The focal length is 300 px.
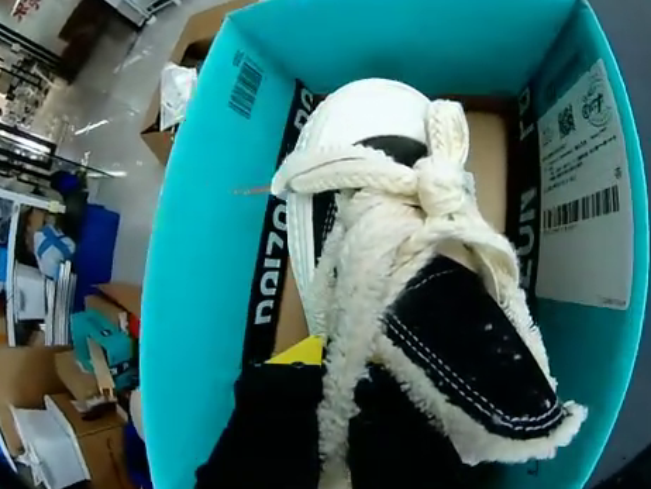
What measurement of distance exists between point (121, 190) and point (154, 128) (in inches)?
34.79

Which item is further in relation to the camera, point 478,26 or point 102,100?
point 102,100

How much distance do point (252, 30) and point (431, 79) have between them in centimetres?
13.5

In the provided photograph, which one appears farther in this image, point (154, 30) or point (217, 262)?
point (154, 30)

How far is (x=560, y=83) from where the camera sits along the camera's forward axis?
0.351ft

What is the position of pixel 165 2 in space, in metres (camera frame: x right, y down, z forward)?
(-1.572, -2.270, 1.813)

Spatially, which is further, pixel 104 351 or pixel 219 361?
pixel 104 351

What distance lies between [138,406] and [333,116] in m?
1.162

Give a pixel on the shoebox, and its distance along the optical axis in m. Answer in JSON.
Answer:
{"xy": [199, 250], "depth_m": 0.158}

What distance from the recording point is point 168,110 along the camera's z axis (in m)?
0.922

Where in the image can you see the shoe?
(431, 250)

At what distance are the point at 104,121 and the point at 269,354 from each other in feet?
8.880

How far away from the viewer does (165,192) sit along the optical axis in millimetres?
132

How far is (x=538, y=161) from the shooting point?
0.465ft

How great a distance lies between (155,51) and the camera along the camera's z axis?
1743mm

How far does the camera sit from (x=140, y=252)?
1.461 meters

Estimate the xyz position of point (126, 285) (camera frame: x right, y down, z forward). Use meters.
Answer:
(-1.089, 0.239, 1.355)

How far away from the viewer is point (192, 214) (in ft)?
0.492

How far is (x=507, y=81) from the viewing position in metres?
0.161
